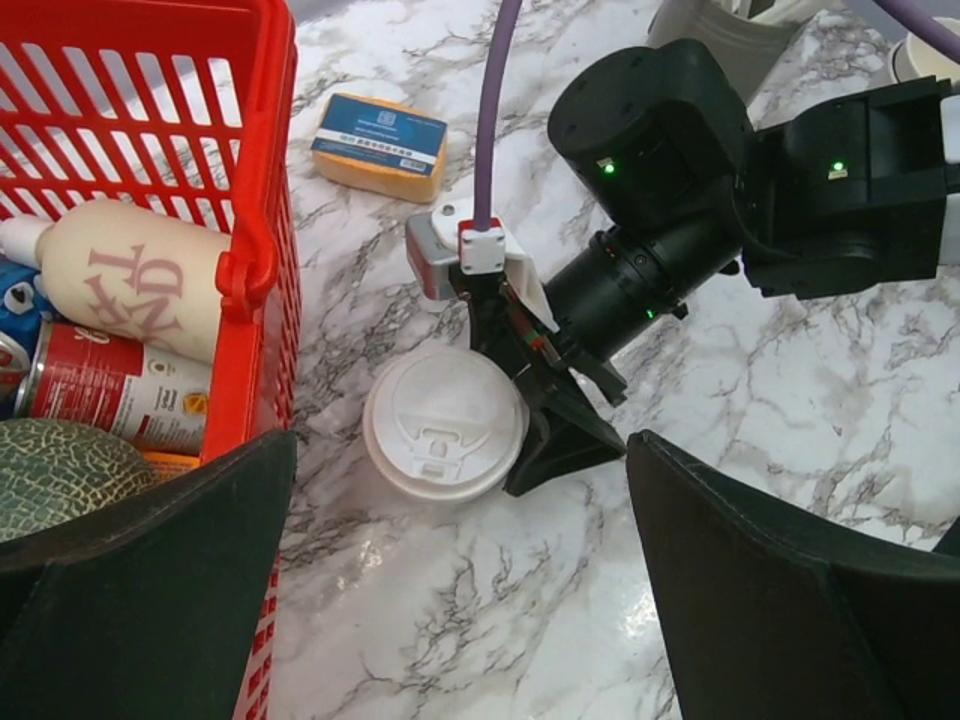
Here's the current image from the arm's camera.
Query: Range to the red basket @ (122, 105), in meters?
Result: approx. 0.299 meters
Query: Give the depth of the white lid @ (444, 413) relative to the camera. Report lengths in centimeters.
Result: approx. 32.2 centimeters
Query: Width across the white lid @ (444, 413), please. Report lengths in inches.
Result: approx. 3.4 inches
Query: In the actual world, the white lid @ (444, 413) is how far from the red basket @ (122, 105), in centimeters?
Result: approx. 23.1 centimeters
